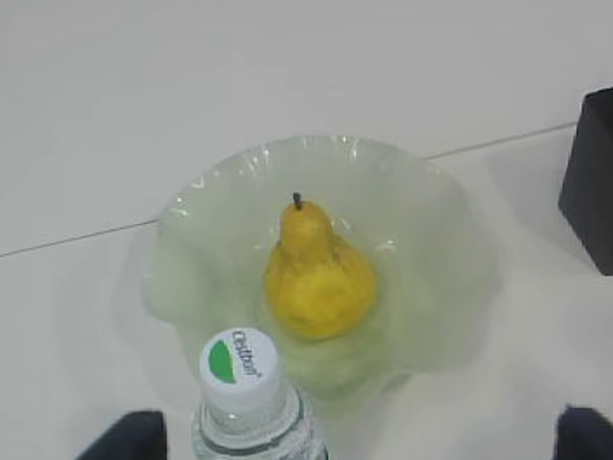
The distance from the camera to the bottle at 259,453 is 36 cm.
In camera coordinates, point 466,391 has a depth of 52 cm.
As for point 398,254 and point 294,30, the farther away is point 294,30.
